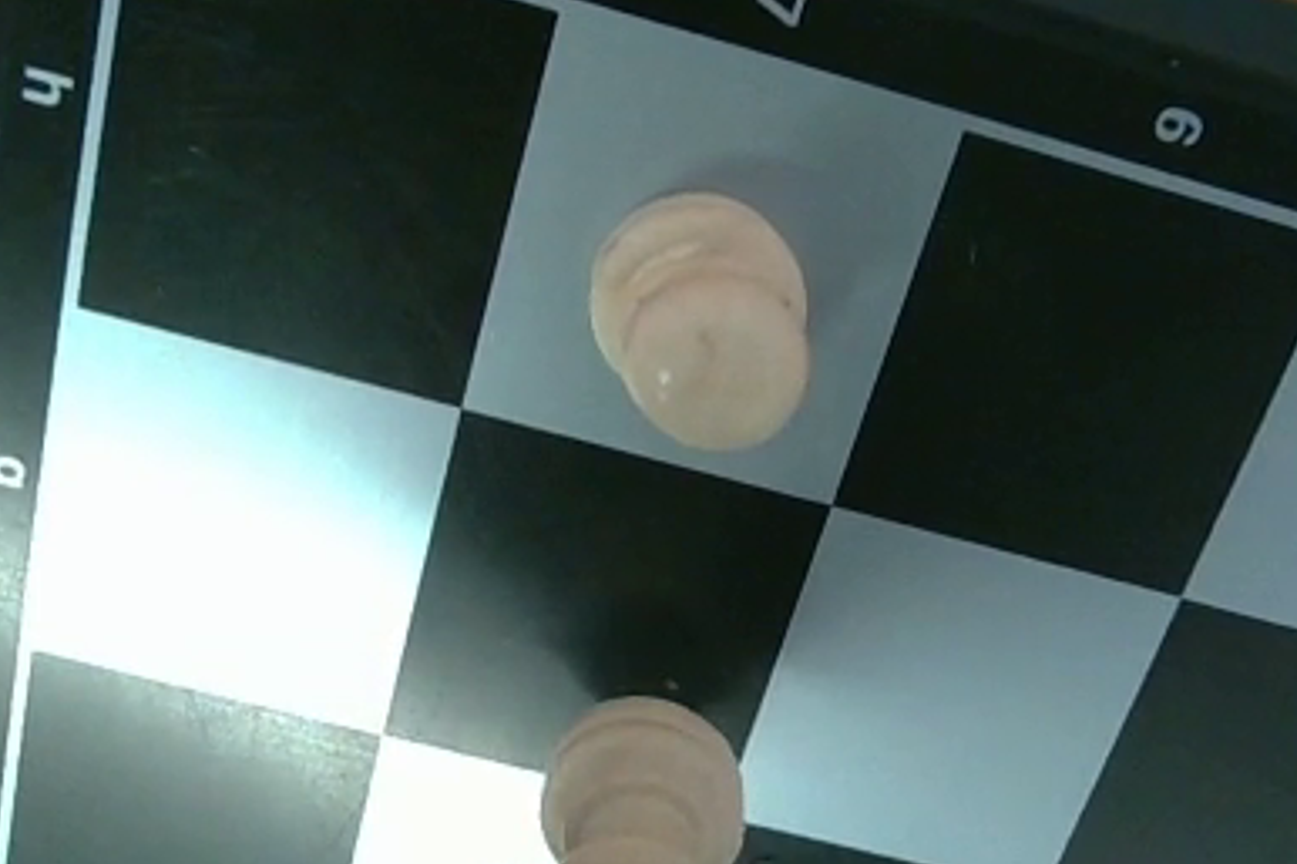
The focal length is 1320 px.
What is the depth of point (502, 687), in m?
0.12
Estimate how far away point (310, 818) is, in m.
0.12
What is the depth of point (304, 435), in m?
0.11
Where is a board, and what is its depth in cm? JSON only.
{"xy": [1123, 405], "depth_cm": 10.6}
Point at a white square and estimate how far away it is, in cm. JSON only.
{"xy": [868, 189], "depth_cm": 10.1}
